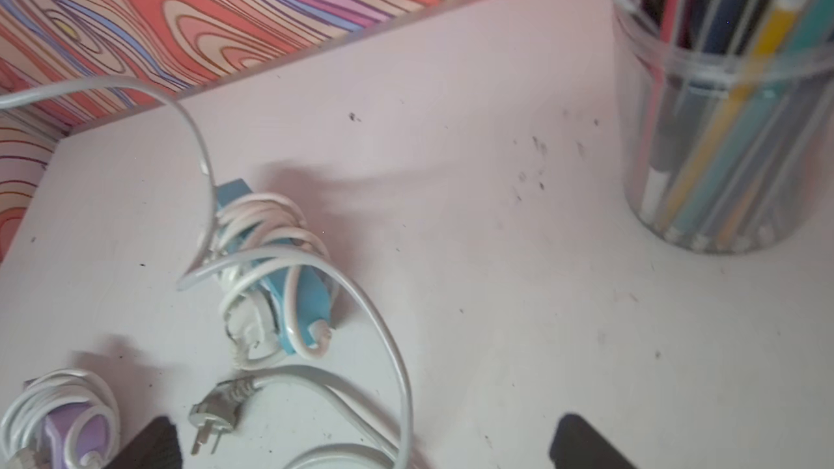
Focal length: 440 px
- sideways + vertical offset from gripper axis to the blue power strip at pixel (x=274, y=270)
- 2.4 inches to the left and 3.4 inches down
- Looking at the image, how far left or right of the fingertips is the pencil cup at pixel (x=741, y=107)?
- 5.1 inches to the right
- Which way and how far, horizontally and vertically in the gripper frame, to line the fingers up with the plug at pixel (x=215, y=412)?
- 4.4 inches to the left and 7.7 inches down
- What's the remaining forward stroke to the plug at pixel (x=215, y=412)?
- 6.3 inches
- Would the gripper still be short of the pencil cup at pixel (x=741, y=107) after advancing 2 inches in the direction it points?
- yes
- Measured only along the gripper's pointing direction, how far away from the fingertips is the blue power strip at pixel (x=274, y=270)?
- 7.0 inches
